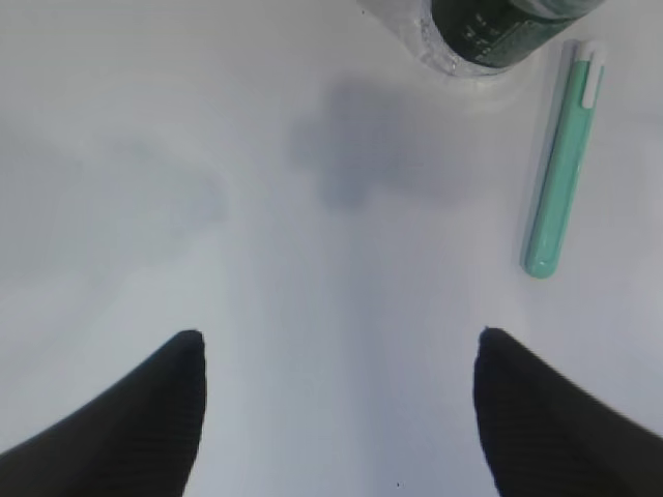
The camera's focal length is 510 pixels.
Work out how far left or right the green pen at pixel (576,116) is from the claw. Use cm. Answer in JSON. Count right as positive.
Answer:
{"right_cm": 12.4}
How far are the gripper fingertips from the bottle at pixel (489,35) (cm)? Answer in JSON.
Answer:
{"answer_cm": 16.1}
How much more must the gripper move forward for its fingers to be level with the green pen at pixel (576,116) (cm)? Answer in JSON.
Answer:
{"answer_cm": 17.3}
